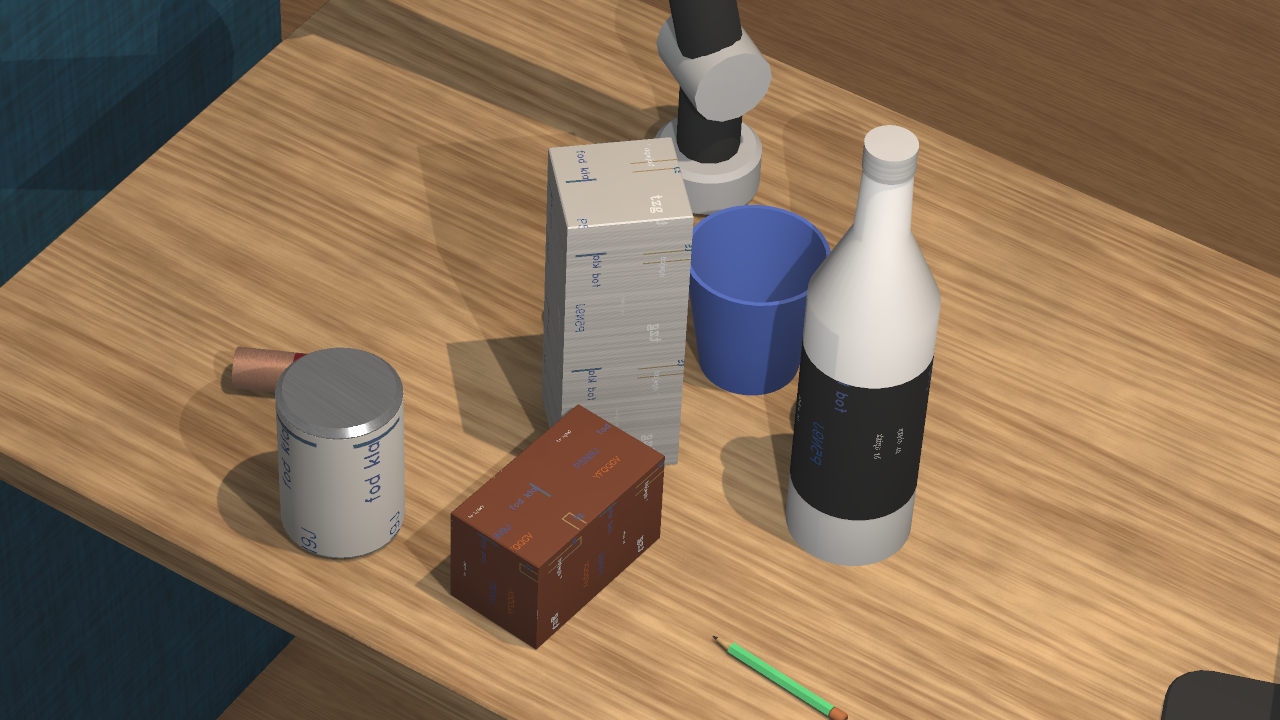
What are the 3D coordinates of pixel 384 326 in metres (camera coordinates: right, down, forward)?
(-0.161, -0.021, 2.277)

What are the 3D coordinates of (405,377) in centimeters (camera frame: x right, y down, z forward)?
(-14.6, 1.1, 224.5)

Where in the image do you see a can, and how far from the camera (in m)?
(341,452), 2.067 m

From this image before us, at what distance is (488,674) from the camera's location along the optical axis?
207.6 cm

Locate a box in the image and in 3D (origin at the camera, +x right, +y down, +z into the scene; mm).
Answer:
[556, 525], at (-48, 95, 2063)

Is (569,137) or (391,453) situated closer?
(391,453)

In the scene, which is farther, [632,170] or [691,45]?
[691,45]

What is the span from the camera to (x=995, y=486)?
219.8 centimetres

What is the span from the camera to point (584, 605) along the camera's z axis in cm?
211.5

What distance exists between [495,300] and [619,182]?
0.245 metres

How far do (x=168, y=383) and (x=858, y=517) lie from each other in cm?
44.3

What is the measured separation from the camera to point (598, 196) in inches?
81.32

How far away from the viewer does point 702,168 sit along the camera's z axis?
92.22 inches

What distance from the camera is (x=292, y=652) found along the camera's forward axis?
10.636 feet

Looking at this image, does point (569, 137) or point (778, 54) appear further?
point (778, 54)

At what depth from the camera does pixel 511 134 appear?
241.2 cm

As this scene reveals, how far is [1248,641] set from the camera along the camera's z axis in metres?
2.116

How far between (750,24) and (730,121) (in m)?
1.588

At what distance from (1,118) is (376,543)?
0.535m
